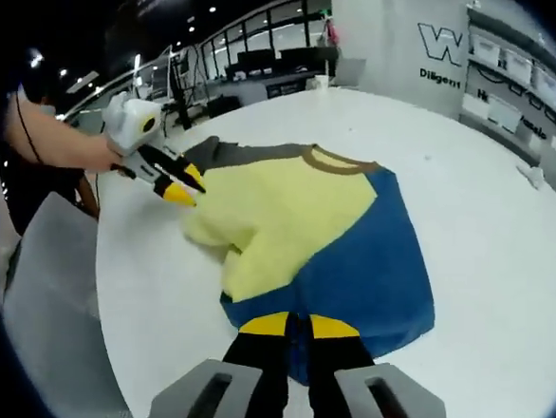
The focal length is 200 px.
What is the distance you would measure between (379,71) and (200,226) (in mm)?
2611

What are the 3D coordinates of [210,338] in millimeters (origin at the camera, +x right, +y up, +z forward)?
(-65, -116, 148)

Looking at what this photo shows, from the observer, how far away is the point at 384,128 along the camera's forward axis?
0.442 metres

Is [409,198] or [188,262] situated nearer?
[188,262]

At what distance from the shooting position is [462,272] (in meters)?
0.147

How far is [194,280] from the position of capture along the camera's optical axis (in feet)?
0.648

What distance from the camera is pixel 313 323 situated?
0.088 m

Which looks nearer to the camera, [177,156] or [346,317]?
[346,317]

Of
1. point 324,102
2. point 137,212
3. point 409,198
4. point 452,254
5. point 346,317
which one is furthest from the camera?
point 324,102

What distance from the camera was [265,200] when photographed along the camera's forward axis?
25.9 centimetres

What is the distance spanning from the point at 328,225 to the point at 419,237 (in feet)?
0.377

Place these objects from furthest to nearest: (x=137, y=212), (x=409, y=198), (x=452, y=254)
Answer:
1. (x=137, y=212)
2. (x=409, y=198)
3. (x=452, y=254)

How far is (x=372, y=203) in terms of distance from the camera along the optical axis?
23.7 centimetres

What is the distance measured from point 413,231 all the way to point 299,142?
292mm

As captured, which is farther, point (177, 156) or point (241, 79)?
point (241, 79)

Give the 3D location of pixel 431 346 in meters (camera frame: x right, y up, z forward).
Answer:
(0.133, -0.119, 0.106)

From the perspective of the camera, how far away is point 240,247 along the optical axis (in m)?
0.211

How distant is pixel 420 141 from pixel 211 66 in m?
6.823

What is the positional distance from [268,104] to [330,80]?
6.227 ft

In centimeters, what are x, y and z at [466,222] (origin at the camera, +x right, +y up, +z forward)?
(26.8, -1.4, 19.3)

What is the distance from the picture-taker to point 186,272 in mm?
206

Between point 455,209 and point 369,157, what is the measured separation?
7.18 inches

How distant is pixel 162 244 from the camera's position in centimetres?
24.4
